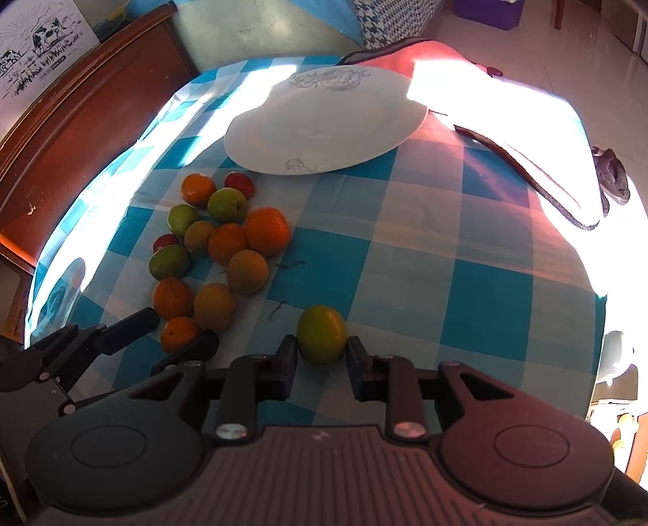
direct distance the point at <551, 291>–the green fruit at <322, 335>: 152 mm.
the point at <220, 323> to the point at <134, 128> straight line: 408 mm.
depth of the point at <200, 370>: 85 mm.
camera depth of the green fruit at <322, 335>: 138 mm.
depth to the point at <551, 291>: 154 mm.
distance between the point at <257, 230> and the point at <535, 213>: 203 mm.
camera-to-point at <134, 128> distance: 382 mm.
